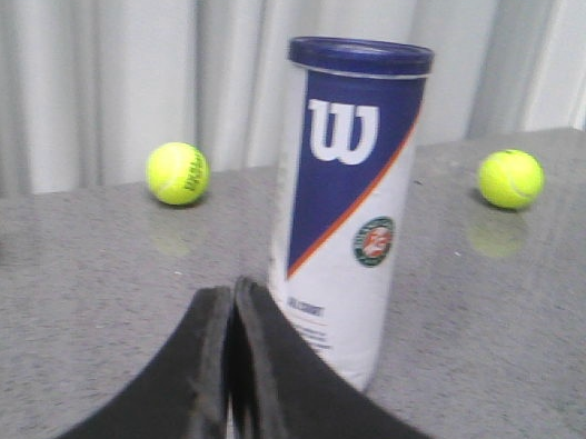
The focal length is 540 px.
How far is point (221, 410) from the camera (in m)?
0.081
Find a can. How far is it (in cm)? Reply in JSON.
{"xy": [355, 96], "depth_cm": 25.9}
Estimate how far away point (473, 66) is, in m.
0.824
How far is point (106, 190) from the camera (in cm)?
61.7
